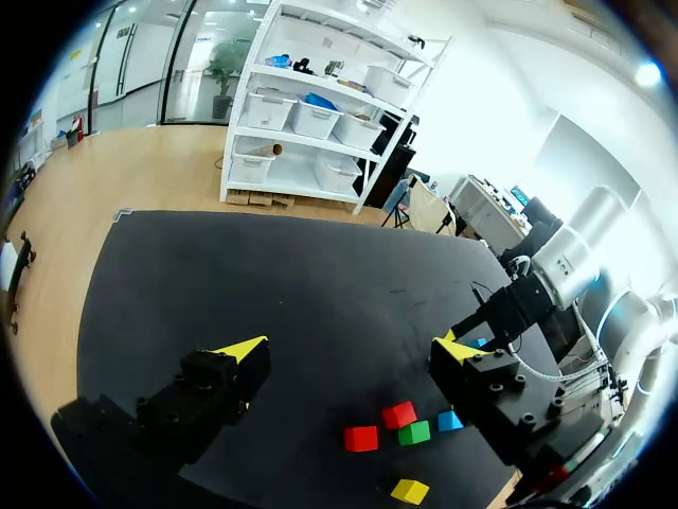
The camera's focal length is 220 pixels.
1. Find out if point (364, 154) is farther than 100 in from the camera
No.
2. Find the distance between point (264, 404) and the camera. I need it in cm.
20
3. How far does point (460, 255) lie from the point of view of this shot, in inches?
25
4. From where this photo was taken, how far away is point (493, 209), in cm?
278
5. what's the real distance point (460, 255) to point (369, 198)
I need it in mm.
1529
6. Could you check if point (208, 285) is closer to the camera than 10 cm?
No.
